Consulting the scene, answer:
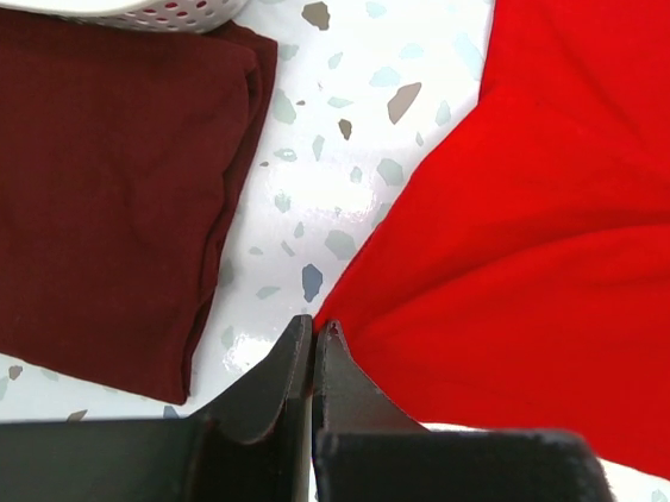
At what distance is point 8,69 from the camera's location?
0.276 metres

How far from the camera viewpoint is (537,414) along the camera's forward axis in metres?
0.252

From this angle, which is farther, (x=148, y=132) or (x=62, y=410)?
(x=62, y=410)

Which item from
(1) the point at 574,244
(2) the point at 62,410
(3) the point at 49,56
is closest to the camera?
(1) the point at 574,244

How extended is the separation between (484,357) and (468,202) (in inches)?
3.38

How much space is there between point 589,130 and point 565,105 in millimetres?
19

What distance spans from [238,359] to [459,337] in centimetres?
12.9

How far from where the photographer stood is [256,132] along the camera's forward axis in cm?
27.1

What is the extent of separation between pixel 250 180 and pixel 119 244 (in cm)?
8.4

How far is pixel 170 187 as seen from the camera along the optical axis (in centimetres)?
26.5

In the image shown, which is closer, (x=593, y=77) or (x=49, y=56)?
(x=593, y=77)

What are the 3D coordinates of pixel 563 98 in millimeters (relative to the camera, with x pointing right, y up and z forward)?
(125, 84, 251)

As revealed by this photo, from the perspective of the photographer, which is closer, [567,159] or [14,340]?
[567,159]

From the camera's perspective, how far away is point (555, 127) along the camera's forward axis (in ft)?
0.814

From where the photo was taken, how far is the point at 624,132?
245 mm

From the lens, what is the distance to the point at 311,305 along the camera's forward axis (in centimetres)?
27.1

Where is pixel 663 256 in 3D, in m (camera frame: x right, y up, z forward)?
(0.173, -0.003, 0.239)

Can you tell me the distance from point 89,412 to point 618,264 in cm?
32.3

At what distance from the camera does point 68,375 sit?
10.87 inches

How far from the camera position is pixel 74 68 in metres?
0.269

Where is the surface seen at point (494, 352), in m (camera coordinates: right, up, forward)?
(0.088, -0.056, 0.254)

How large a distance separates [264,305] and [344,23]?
0.566ft

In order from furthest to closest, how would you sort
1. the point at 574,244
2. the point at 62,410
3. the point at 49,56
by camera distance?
the point at 62,410
the point at 49,56
the point at 574,244
